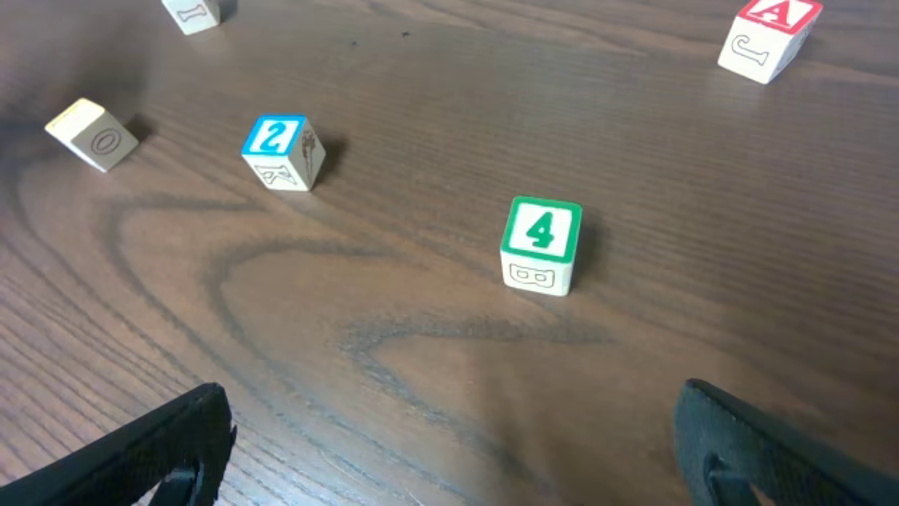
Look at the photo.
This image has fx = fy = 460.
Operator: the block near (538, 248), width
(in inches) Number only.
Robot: 1.1
